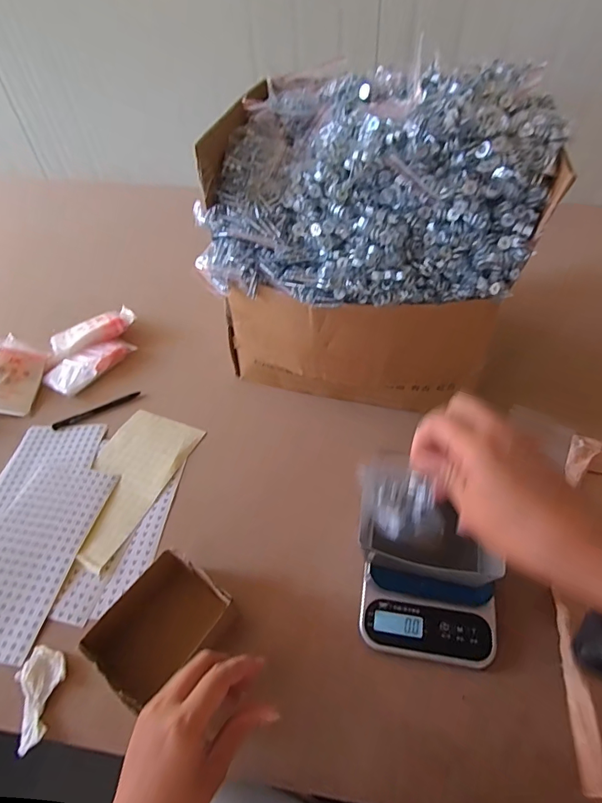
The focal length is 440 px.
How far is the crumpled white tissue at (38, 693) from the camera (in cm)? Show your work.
Edges: (58, 650), (19, 757)
True span ≈ 11.9 cm
Apparent span = √((58 - 19)² + (757 - 650)²) = 114 px
Distance from the camera = focal length · true span / apparent span = 440 · 11.9 / 114 = 45.9 cm
